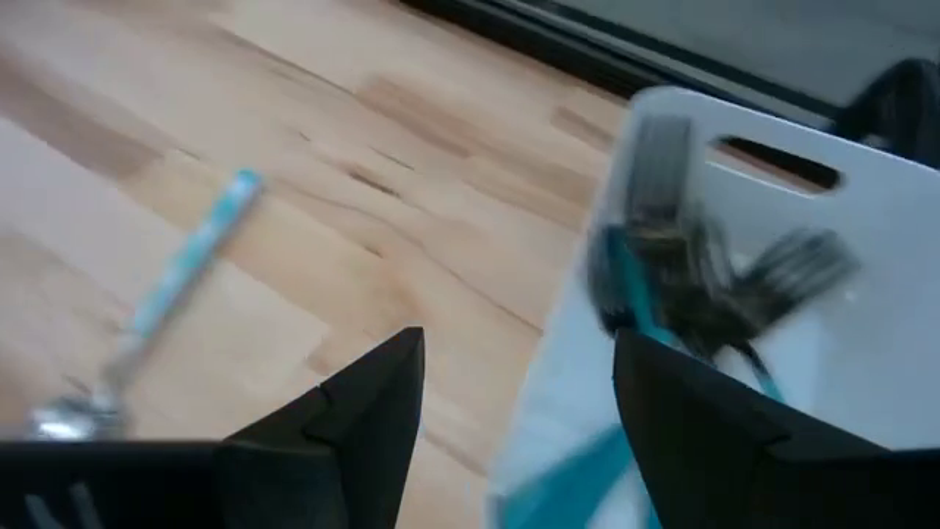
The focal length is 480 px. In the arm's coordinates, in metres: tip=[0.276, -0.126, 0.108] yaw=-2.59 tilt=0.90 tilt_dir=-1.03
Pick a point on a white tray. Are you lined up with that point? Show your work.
White tray: at (868, 279)
Where the gripper would land if lowered straight down: (498, 442)
Error right in the image ~ 0.161 m
Error up in the image ~ 0.061 m
Image right, in the arm's axes = (cos(yaw), sin(yaw)) = (cos(-2.59), sin(-2.59)) = (-0.852, -0.524)
Image up, in the arm's axes = (-sin(yaw), cos(yaw)) = (0.524, -0.852)
Move = error right * image right + error up * image up = 0.161 * (-0.852, -0.524) + 0.061 * (0.524, -0.852) = (-0.105, -0.136) m
Goal = tip + move = (0.276, -0.126) + (-0.105, -0.136) = (0.171, -0.262) m
Length of the move = sqrt((-0.105)**2 + (-0.136)**2) = 0.172 m
Lined up (within 0.02 m)? 0.172 >= 0.02, so no
